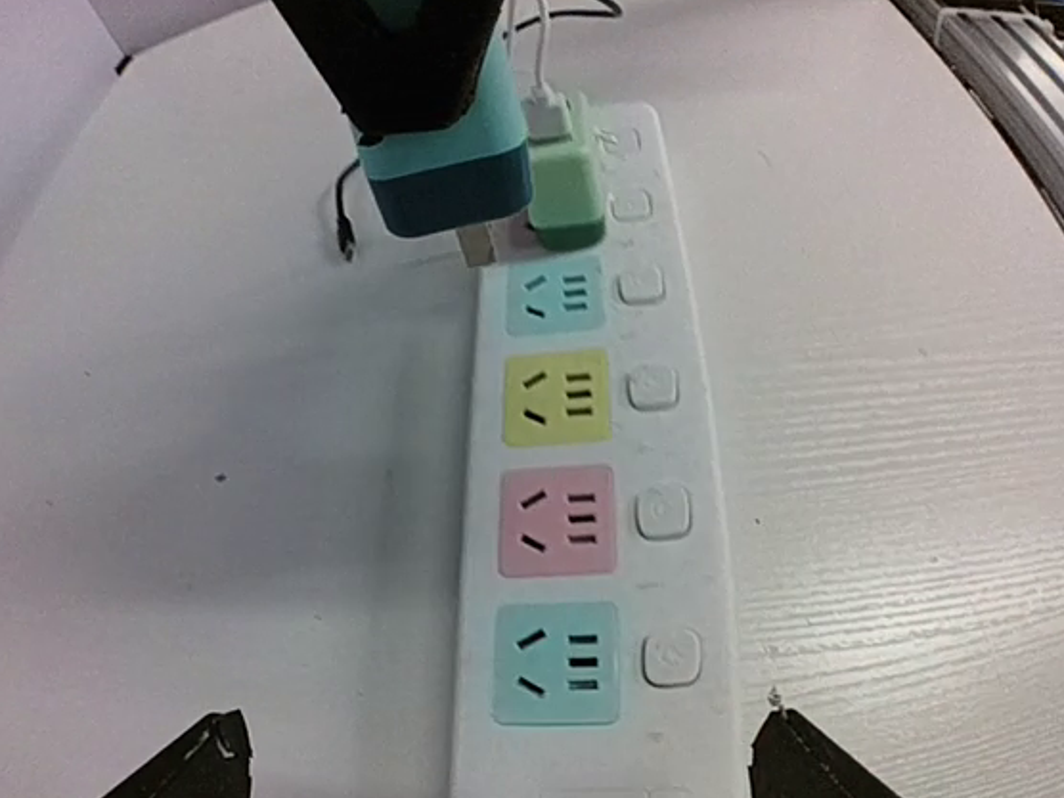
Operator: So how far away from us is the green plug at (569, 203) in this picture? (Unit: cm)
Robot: 21.6 cm or so.
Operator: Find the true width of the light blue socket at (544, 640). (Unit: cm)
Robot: Around 3.3 cm across.
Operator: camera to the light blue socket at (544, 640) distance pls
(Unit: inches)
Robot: Close to 6.8 in.
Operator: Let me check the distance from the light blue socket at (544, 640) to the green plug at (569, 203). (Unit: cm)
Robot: Somewhere around 14.2 cm.
